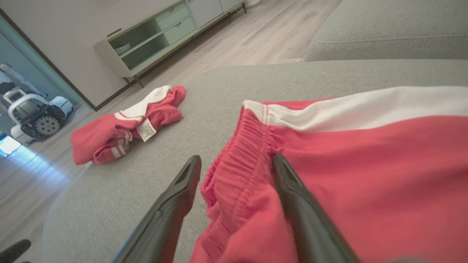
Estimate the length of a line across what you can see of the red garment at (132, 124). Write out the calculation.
Physical size ≈ 21.9 cm
Opposite edges: (73, 156), (185, 97)
Size in the image = √((185 - 73)² + (156 - 97)²) = 127 px
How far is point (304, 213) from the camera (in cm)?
7.1
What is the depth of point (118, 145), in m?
0.273
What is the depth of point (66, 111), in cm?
216.3
